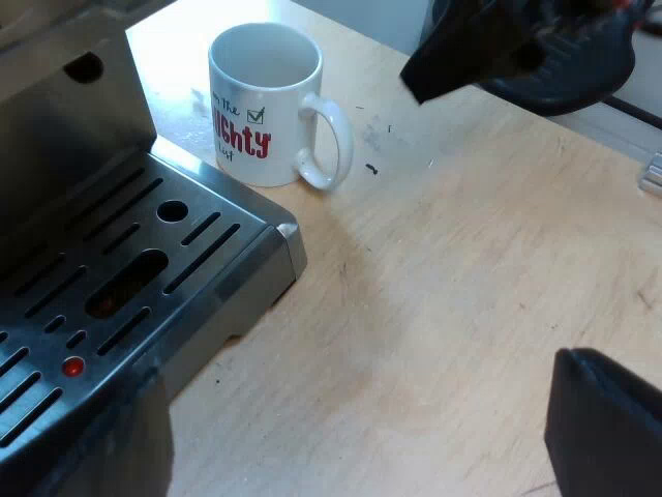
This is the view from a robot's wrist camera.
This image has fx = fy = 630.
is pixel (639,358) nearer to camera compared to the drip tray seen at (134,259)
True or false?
false
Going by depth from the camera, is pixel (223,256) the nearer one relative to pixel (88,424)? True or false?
false
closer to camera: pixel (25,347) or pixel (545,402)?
Pixel (25,347) is closer to the camera.
